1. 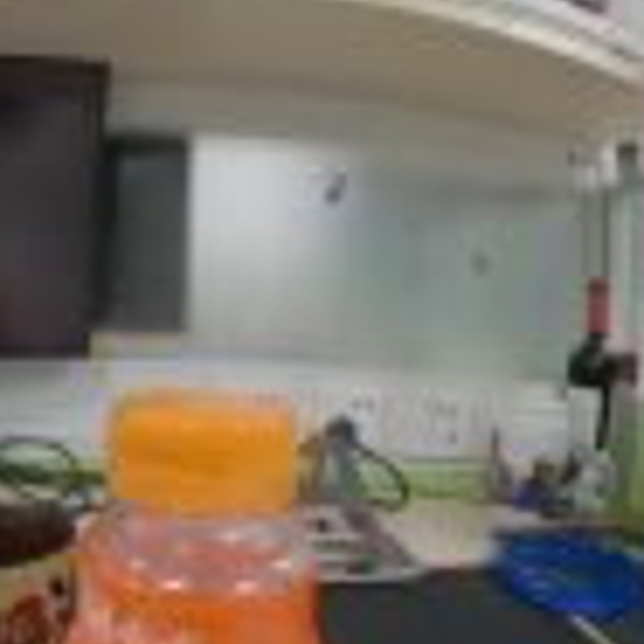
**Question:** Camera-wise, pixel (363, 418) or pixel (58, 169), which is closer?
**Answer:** Pixel (58, 169).

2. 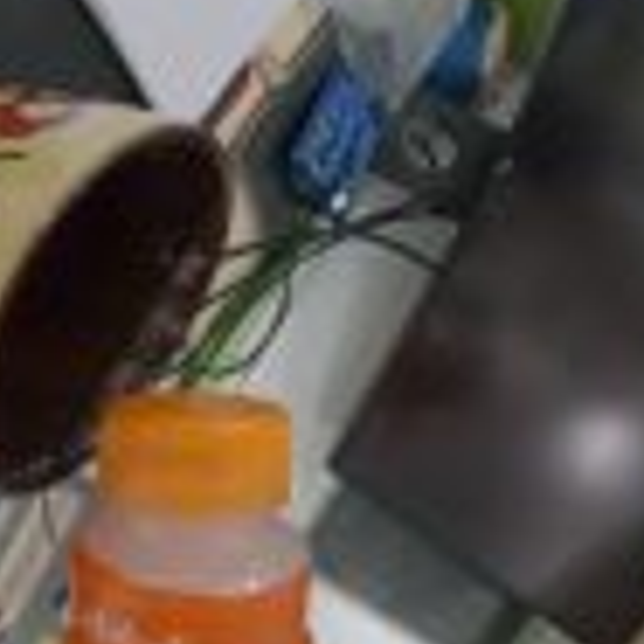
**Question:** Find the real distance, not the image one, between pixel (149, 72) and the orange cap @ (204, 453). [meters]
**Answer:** ~0.20 m.

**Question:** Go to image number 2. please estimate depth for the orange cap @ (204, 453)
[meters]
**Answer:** ~0.09 m.

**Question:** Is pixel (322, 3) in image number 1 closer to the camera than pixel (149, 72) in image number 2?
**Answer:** Nope.

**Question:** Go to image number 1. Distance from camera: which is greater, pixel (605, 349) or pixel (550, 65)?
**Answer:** Pixel (605, 349).

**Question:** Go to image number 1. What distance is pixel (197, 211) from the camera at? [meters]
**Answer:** ~0.68 m.

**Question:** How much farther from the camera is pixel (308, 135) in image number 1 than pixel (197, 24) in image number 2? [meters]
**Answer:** 0.46 m.

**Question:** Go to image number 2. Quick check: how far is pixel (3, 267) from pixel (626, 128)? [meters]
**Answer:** ~0.49 m.

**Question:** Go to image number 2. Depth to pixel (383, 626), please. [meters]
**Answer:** ~0.51 m.

